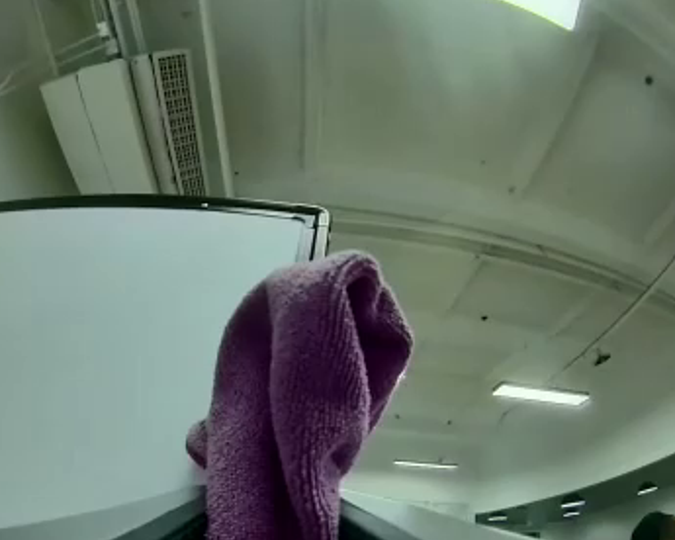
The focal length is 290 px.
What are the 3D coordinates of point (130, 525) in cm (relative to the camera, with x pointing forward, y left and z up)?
(4.4, 5.0, -6.2)

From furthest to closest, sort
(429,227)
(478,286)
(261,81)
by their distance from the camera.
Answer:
(478,286) → (429,227) → (261,81)

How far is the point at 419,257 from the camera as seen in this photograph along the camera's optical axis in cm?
255.5

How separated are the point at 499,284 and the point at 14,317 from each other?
3.05 metres

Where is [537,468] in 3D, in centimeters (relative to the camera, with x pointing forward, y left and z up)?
(348.0, -313.4, -267.7)

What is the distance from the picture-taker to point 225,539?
0.05 m

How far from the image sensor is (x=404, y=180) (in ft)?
6.68

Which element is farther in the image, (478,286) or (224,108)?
(478,286)

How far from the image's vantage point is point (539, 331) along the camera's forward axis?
3014 millimetres

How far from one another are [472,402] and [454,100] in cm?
399.4

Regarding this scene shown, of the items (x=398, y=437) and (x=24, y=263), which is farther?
(x=398, y=437)

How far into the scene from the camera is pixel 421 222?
84.34 inches

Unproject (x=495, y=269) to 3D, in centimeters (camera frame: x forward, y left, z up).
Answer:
(253.5, -136.5, 5.2)

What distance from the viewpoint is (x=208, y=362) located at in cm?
13.2

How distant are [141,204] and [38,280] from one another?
108 millimetres

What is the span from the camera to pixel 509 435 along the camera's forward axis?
12.724 ft

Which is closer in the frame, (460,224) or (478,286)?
(460,224)

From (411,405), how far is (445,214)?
134.71 inches

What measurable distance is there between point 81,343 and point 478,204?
91.31 inches

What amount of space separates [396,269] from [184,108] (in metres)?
2.00

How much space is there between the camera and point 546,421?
11.083 feet

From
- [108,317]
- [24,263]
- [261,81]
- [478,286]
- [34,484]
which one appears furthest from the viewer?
[478,286]

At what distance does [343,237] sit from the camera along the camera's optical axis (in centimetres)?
231.3
